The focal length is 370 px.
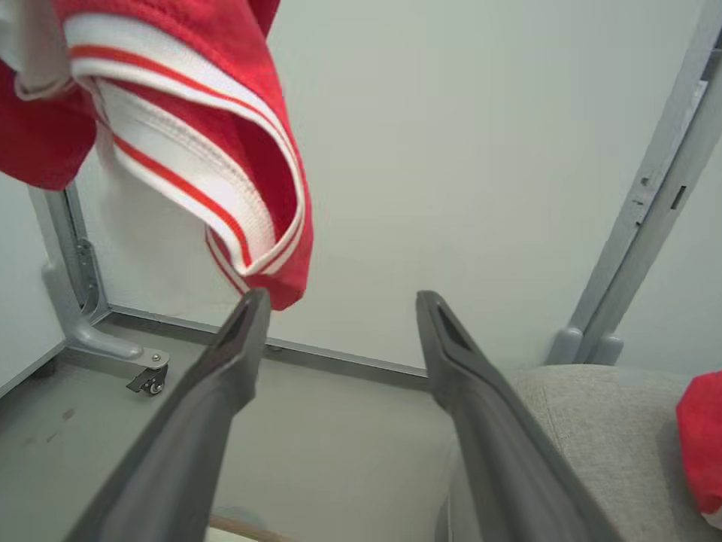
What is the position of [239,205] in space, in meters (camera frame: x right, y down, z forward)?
(-0.042, -0.023, 0.124)

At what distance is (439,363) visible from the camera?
88mm

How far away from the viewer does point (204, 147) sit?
0.371ft

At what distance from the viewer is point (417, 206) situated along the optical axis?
0.608 metres

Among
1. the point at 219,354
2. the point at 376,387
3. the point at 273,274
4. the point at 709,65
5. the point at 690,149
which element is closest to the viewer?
the point at 219,354

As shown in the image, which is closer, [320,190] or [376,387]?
[320,190]

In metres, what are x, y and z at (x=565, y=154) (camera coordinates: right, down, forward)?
(0.293, -0.168, 0.549)

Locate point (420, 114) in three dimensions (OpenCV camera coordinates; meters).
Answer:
(0.086, -0.230, 0.546)

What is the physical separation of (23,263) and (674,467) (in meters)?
0.857

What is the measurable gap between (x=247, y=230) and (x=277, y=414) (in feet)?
2.127

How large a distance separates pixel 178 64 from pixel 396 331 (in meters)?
0.653

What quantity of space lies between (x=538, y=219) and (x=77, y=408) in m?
0.875

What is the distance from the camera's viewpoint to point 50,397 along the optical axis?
2.121 feet

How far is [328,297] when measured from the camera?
27.82 inches

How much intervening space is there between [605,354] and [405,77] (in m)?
0.572

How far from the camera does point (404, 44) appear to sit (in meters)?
0.506

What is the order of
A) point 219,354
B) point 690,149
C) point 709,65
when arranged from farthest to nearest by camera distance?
point 690,149, point 709,65, point 219,354

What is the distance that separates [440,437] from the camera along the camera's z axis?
702 millimetres

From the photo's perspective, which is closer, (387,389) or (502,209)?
(502,209)

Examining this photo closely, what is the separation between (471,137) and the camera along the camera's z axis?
0.553 m

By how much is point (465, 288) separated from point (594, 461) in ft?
1.241

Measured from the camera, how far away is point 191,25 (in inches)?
4.00

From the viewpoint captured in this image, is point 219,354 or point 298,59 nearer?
point 219,354
